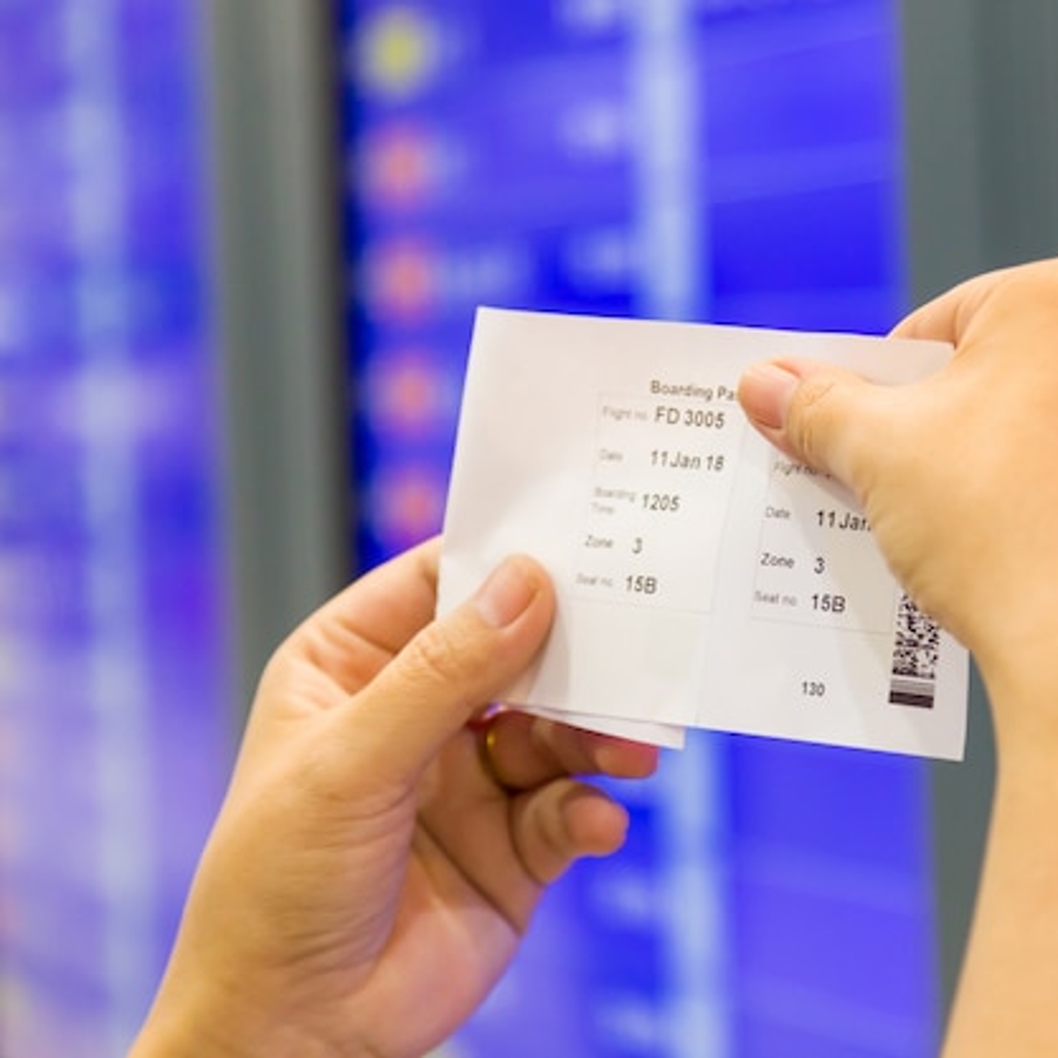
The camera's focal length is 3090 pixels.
the white paper ticket near 688,539 real width - 13 cm.
camera depth of the white paper ticket near 688,539 - 83 cm.
